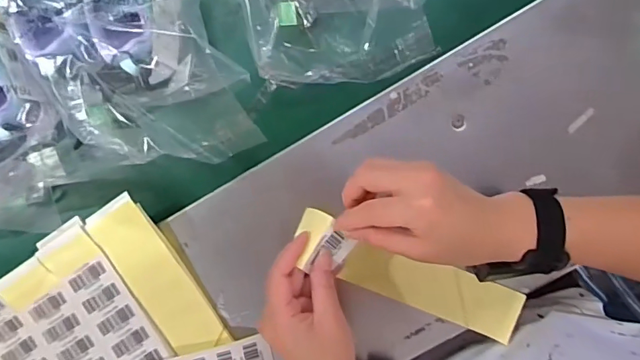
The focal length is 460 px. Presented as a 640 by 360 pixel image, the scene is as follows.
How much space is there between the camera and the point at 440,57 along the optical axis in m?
0.458

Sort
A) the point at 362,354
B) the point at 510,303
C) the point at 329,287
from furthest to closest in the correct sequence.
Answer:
the point at 362,354 > the point at 510,303 > the point at 329,287

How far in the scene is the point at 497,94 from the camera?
17.91 inches

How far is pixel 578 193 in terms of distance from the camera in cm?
44.3

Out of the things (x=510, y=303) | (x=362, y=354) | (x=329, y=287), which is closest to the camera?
(x=329, y=287)

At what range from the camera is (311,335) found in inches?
14.25

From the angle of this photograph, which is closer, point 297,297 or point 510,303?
point 297,297

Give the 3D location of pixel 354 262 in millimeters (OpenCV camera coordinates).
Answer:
(33, 80, 448)

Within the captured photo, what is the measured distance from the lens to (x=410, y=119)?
45.2 centimetres

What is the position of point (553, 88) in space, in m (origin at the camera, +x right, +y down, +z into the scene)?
(0.227, -0.089, 0.449)

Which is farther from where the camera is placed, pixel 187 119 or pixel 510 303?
pixel 187 119

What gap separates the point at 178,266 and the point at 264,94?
0.194 metres

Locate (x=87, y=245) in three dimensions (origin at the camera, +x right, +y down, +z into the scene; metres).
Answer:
(-0.225, 0.063, 0.446)

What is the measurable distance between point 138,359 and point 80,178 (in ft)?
0.608

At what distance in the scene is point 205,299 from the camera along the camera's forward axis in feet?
1.482

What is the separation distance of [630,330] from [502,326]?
0.362ft

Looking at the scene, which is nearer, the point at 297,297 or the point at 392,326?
the point at 297,297

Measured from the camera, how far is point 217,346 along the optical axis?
17.69 inches

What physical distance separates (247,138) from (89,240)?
18.1 cm

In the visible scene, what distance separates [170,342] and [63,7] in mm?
328

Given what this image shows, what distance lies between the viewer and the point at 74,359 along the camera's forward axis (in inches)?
17.72

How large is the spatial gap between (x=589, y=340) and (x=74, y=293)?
454mm

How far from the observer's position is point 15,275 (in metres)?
0.447
